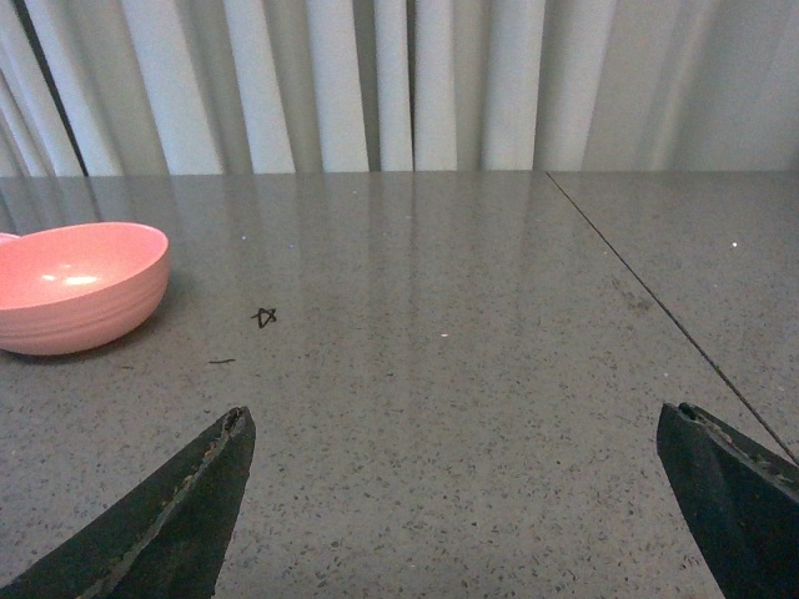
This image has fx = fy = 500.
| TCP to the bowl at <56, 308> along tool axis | 0.170 m |
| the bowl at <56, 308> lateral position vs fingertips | Left 0.208 m |
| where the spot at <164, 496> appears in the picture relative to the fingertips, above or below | Below |
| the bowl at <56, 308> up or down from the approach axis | Down |
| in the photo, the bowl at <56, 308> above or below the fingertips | Above |
